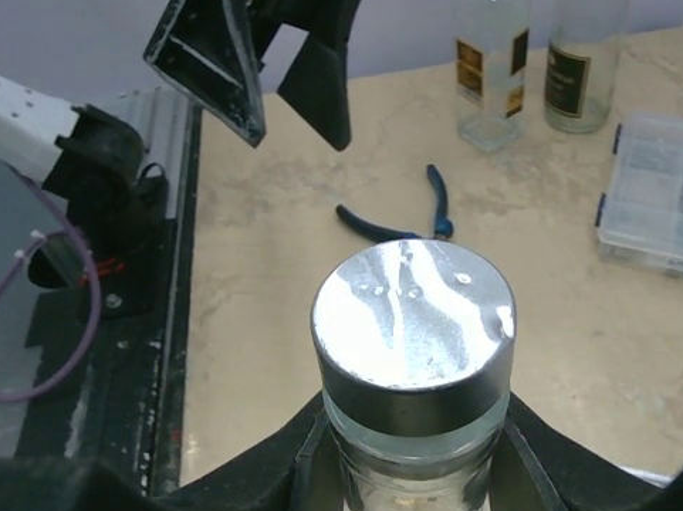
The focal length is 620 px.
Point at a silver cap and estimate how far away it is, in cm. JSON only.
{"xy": [413, 307], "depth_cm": 9.7}
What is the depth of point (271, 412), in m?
0.52
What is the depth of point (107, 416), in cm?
52.3
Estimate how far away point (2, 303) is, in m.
0.61
